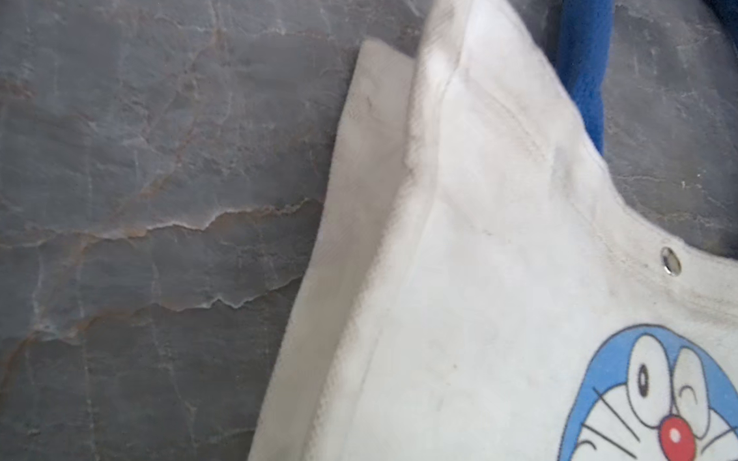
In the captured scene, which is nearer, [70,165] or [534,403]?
[70,165]

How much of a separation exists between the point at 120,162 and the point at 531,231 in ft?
0.383

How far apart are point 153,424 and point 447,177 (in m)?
0.095

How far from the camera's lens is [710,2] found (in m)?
0.255

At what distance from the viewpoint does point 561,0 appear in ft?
0.634

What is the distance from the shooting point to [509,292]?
0.132 metres

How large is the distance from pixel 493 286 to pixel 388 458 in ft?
0.177

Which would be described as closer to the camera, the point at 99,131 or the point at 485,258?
the point at 99,131

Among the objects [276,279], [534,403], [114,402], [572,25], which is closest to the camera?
[114,402]

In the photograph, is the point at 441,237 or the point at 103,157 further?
the point at 441,237

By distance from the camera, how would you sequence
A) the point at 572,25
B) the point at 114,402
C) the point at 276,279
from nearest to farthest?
the point at 114,402 < the point at 276,279 < the point at 572,25

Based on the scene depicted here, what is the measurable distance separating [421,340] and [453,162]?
4.7 centimetres

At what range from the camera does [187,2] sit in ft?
0.364

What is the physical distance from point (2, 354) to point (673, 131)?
0.840 ft

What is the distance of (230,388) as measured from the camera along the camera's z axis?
99mm

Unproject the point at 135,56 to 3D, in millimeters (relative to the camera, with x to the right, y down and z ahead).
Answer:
(-57, -39, 101)

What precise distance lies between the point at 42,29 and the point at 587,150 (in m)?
0.164

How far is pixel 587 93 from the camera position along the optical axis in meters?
0.170

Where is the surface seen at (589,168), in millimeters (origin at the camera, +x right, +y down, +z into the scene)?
(71, -18, 165)

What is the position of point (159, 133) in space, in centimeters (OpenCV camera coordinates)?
(-5.1, -2.2, 10.1)

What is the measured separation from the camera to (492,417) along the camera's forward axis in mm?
120

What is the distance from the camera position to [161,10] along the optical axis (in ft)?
0.351

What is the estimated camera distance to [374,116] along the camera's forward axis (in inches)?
5.22
